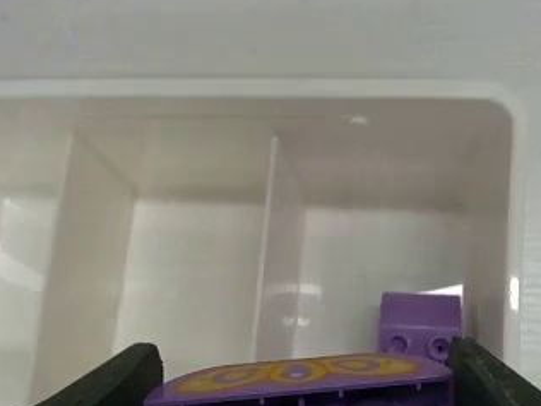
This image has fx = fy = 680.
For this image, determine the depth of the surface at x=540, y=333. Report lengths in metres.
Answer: 0.281
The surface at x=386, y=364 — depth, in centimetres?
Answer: 13.3
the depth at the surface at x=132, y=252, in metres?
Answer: 0.334
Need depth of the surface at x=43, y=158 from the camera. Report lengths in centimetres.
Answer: 32.2
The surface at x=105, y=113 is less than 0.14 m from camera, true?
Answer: No
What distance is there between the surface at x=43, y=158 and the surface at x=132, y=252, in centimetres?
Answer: 5.9
